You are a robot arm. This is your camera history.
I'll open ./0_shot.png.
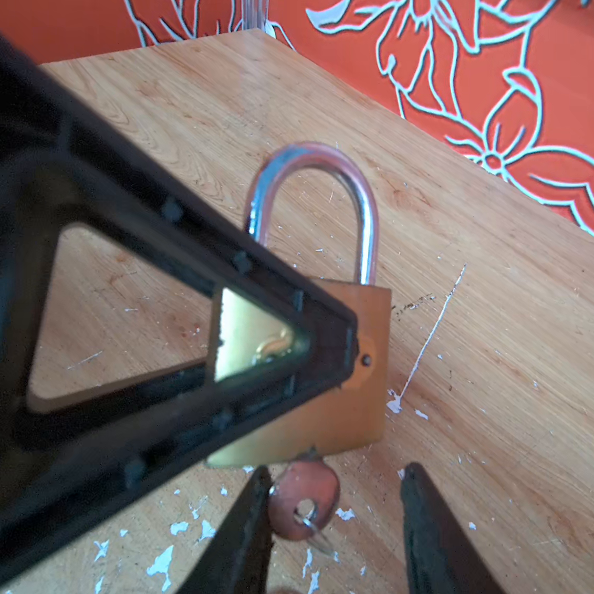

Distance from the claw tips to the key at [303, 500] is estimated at 1.2cm.
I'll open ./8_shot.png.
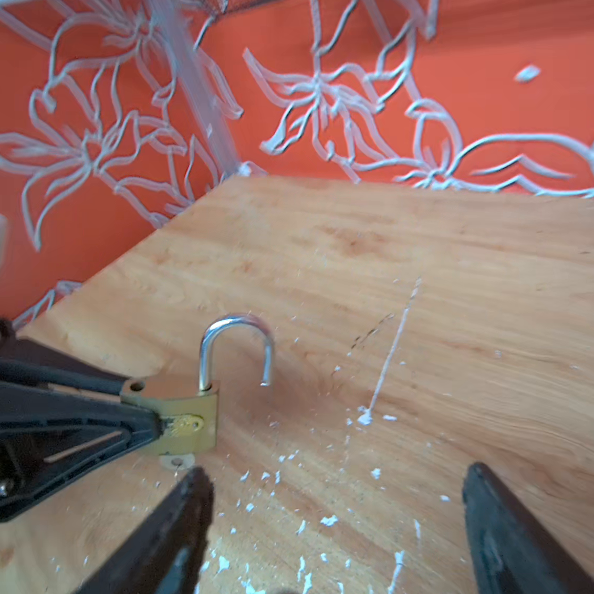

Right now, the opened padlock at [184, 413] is 12.8cm from the gripper tips.
